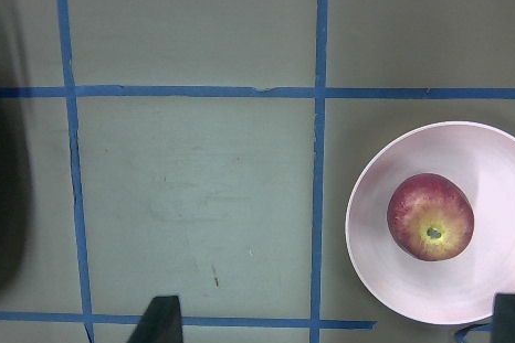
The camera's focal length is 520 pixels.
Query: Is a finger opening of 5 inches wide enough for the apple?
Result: Yes
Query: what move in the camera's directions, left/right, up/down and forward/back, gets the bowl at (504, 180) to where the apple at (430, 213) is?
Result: 3.4 inches left, 1.1 inches down, 2.3 inches back
